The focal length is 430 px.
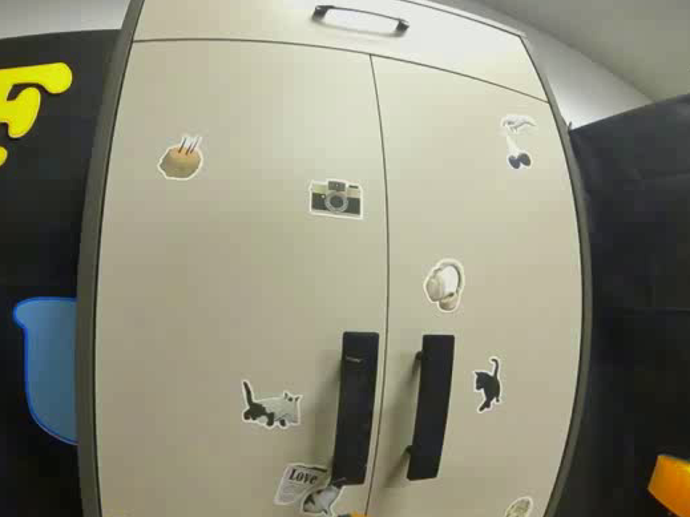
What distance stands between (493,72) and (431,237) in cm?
28.5

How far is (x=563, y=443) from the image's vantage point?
16.12 inches

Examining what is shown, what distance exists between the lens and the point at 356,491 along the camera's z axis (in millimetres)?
347

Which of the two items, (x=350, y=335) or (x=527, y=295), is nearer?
(x=350, y=335)

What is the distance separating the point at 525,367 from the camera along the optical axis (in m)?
0.411

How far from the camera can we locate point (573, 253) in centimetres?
44.9

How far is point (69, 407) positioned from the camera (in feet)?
1.871

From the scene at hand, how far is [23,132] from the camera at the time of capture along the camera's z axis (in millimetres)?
632

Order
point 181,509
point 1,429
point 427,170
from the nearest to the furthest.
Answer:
point 181,509, point 427,170, point 1,429

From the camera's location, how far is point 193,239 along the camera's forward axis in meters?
0.344

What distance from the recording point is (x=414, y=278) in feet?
1.293

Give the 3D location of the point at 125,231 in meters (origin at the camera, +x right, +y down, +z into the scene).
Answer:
(-0.183, -0.031, 0.327)

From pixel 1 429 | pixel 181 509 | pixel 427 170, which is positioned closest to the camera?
pixel 181 509

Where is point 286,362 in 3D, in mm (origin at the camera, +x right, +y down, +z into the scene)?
(-48, 100, 349)

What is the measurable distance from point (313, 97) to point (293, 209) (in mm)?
139

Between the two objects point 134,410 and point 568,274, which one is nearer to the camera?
point 134,410

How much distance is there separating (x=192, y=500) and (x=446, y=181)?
0.424m

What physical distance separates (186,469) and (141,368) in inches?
4.41

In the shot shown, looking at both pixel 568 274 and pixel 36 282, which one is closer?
pixel 568 274

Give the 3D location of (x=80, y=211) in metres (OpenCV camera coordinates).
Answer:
(-0.455, -0.111, 0.643)

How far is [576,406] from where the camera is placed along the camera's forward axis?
41.1 centimetres

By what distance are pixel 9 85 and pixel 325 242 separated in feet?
2.724

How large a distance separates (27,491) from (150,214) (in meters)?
0.689
